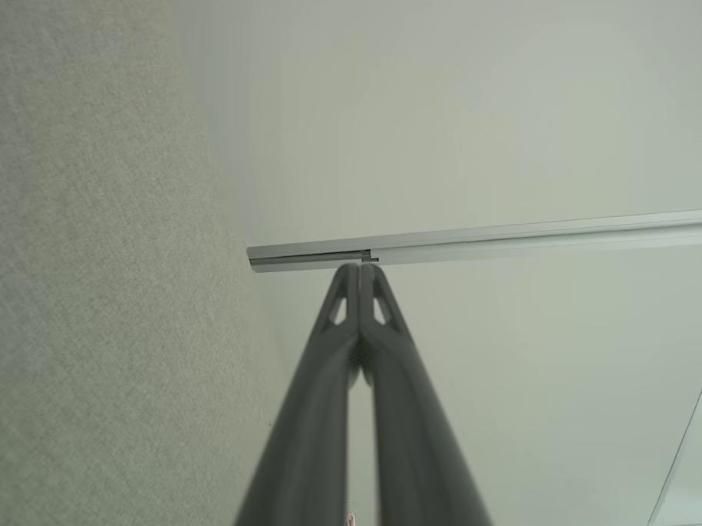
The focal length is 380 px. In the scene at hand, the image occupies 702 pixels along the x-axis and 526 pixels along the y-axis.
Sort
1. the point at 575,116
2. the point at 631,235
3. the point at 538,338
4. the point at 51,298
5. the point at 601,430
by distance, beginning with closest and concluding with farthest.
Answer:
the point at 51,298 < the point at 575,116 < the point at 631,235 < the point at 538,338 < the point at 601,430

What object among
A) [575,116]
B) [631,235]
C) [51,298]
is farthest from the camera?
[631,235]

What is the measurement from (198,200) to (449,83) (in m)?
0.469

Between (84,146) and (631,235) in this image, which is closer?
(84,146)

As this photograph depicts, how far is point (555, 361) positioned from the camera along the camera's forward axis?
836mm

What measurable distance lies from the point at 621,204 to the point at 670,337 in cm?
35.3

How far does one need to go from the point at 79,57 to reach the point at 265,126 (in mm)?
472

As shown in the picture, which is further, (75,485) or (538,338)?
(538,338)

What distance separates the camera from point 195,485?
28.4 cm

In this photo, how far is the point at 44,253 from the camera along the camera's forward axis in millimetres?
181

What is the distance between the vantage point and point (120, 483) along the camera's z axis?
0.711ft

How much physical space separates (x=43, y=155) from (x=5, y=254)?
0.174 ft

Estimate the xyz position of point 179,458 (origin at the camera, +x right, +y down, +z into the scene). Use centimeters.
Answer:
(-11.9, 13.6, 26.9)

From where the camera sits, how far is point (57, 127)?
19.3 cm

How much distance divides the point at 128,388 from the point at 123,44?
0.224 meters

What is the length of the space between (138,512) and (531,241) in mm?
711

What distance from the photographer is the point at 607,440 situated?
0.931 m

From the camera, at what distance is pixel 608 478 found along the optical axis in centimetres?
99.7

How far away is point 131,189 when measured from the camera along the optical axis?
244mm

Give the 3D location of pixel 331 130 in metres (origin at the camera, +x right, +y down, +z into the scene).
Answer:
(-0.033, -0.235, 0.657)

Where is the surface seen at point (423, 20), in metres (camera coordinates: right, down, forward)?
(0.115, -0.382, 0.564)

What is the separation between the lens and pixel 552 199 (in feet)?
2.217

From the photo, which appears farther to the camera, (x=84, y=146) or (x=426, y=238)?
(x=426, y=238)
